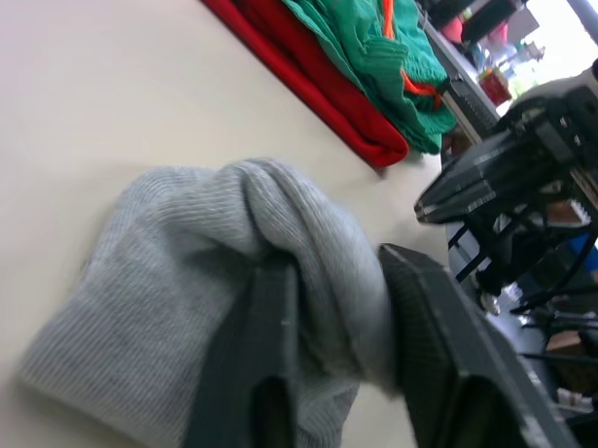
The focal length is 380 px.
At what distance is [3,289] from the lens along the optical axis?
0.086 m

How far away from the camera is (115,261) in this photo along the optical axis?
0.275 ft

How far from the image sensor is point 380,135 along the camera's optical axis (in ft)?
0.885

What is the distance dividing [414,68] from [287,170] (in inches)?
10.29

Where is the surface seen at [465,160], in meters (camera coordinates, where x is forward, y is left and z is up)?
(0.163, -0.070, 0.027)

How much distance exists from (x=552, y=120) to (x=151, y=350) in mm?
190

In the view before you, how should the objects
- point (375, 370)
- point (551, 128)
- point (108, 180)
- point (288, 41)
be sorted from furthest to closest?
point (288, 41) > point (551, 128) > point (108, 180) > point (375, 370)

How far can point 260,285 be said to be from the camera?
0.072 metres

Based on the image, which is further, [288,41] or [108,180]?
[288,41]

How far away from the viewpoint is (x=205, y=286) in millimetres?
89

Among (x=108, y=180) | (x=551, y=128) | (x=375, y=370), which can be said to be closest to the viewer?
(x=375, y=370)

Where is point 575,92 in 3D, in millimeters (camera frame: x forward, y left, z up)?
(172, -124, 59)

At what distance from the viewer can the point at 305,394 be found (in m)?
0.083

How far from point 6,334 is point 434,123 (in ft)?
1.022

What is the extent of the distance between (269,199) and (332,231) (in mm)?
15

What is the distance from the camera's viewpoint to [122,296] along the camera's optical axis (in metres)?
0.080

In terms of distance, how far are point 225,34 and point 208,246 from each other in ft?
0.564

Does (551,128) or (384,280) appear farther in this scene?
(551,128)

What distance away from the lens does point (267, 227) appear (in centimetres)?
8.2

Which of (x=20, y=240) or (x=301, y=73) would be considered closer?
(x=20, y=240)

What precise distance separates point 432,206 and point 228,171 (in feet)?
0.316

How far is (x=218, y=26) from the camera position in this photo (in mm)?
218

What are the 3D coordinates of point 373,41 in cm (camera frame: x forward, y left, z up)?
(25.8, -5.0, 12.3)
